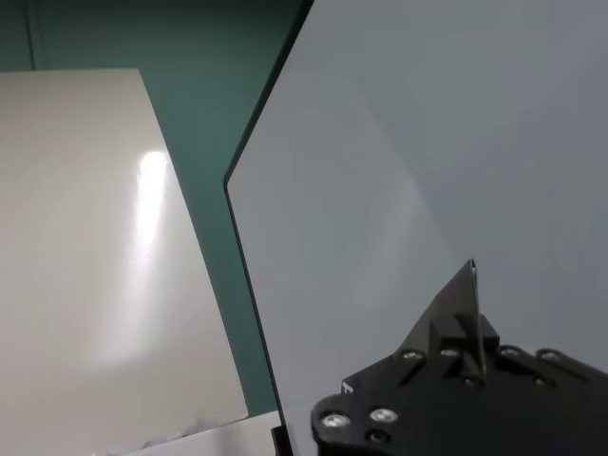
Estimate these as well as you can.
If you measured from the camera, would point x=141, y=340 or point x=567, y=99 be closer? point x=567, y=99
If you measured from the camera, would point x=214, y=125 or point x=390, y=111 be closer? point x=390, y=111
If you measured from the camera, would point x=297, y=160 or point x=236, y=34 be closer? point x=297, y=160
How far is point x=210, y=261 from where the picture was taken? around 5.5 ft
